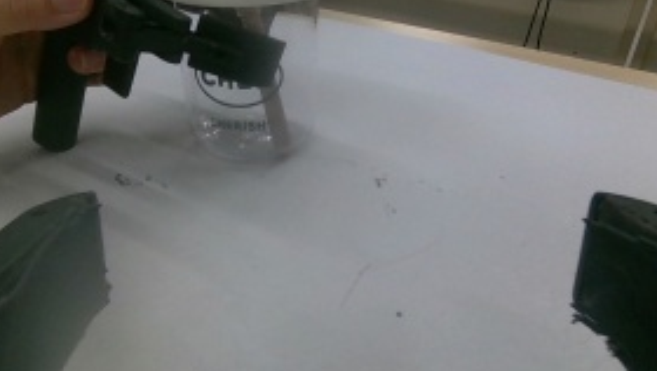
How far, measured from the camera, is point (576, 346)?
0.583ft

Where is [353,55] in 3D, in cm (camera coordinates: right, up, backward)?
(1.9, 10.6, -41.6)

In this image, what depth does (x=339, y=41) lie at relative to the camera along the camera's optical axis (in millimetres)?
446

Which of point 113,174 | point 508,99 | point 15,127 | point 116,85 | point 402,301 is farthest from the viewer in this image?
point 508,99

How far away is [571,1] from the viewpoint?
4.421 ft

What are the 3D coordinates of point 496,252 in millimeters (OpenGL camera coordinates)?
(69, -28, -217)

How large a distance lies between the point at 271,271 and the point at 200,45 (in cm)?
10.0

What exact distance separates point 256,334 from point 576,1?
4.725 ft

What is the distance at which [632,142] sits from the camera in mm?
304

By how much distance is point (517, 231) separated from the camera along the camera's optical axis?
0.754 ft

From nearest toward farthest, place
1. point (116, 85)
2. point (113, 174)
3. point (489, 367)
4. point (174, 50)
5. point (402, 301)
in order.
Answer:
point (489, 367) → point (402, 301) → point (174, 50) → point (116, 85) → point (113, 174)

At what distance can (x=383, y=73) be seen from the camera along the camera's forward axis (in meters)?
0.38

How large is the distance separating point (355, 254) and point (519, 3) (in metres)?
1.39

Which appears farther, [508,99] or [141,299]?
[508,99]

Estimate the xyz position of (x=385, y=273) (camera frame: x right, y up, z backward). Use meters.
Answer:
(0.022, -0.035, -0.204)

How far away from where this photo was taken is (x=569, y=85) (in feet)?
1.22

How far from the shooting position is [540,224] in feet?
0.77

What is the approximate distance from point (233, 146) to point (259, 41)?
6.0 cm

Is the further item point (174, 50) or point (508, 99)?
point (508, 99)

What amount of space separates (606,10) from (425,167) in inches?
51.54

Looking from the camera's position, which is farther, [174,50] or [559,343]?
[174,50]

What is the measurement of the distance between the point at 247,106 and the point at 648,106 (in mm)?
268

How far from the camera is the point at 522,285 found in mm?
201
